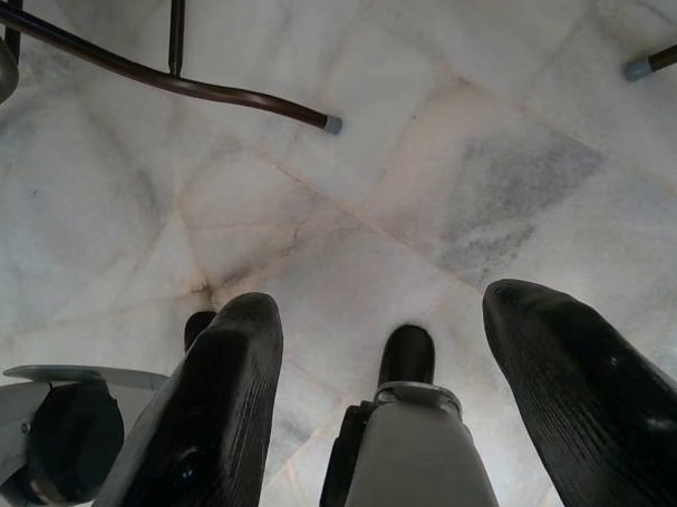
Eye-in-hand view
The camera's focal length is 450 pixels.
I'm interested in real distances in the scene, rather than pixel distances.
Measured point to point, pixel <288, 213> and pixel <600, 208> are 44.7 centimeters apart.
The image puts pixel <288, 213> at a depth of 69.4 centimeters.
Looking through the camera, pixel <617, 36> is about 64.5 centimeters away.
